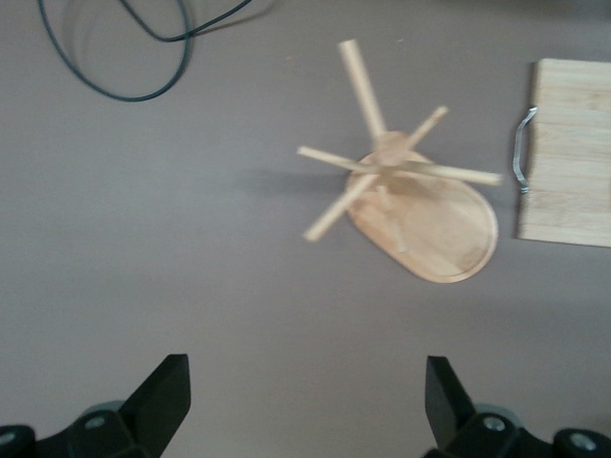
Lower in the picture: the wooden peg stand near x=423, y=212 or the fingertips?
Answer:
The fingertips are lower in the picture.
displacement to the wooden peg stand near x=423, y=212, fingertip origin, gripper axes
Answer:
Shift 13.2 cm right, 4.8 cm up and 38.5 cm forward.
